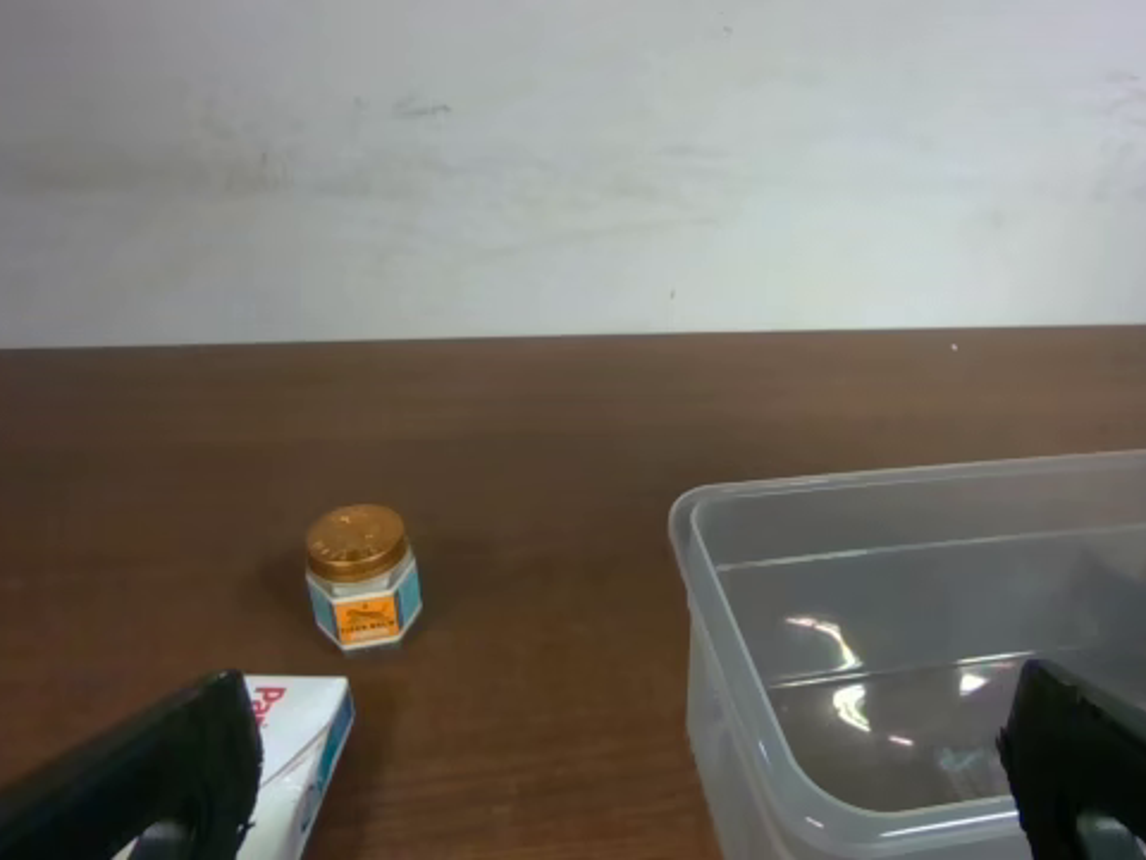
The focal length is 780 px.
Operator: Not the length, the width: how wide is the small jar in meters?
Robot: approx. 0.042 m
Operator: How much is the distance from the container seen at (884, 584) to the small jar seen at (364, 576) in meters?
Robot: approx. 0.202 m
